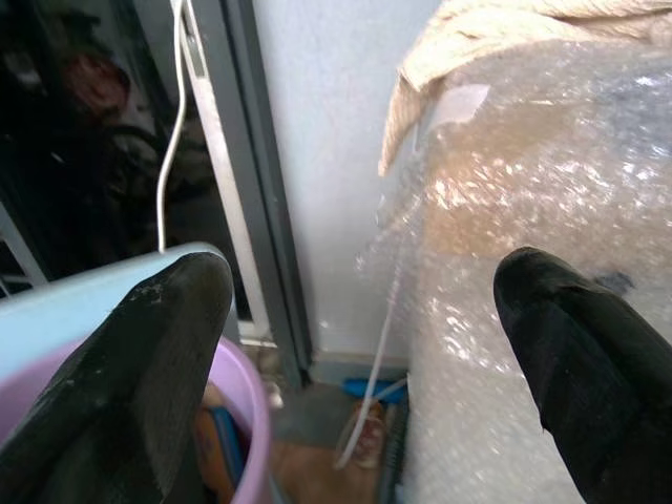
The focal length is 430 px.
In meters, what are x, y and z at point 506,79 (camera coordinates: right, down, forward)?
(0.093, -0.097, 0.233)

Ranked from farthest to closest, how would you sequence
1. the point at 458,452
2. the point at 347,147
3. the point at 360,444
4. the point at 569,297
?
the point at 360,444, the point at 347,147, the point at 458,452, the point at 569,297

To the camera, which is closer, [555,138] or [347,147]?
[555,138]

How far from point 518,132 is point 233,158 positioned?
666 millimetres

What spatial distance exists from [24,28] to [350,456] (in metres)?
1.157

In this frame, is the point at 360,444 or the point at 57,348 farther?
the point at 360,444

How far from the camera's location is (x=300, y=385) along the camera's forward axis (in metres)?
1.009

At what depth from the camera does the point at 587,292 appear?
0.076m

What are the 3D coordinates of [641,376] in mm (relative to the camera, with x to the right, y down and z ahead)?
(43, 17, 60)

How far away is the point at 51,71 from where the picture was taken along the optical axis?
37.61 inches

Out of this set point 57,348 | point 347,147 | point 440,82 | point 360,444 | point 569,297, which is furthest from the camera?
point 360,444

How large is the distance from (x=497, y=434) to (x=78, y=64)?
3.623 feet

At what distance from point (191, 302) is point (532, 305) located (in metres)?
0.065

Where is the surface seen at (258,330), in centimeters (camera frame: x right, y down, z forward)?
(-20.2, 19.2, 107.7)

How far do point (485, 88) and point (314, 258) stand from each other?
0.684 m

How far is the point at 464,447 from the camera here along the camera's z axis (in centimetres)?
26.6

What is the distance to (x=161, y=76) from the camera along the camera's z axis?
0.928 meters

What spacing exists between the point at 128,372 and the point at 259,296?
968mm

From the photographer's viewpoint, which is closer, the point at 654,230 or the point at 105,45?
the point at 654,230

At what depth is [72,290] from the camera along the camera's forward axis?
1.461 ft

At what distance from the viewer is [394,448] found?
2.644 feet

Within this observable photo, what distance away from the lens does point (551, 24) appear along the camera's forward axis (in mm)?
281

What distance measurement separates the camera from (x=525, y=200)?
0.198 m
